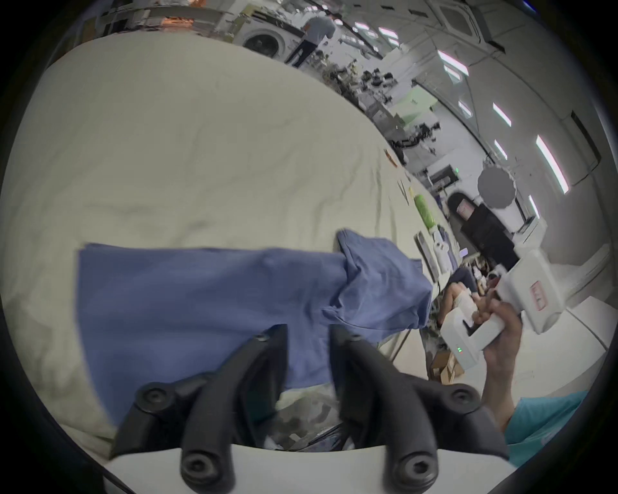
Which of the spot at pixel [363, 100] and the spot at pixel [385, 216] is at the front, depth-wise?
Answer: the spot at pixel [385, 216]
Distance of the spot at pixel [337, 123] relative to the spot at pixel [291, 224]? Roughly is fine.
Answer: approximately 453 millimetres
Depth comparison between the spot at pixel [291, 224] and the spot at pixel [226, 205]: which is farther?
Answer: the spot at pixel [291, 224]
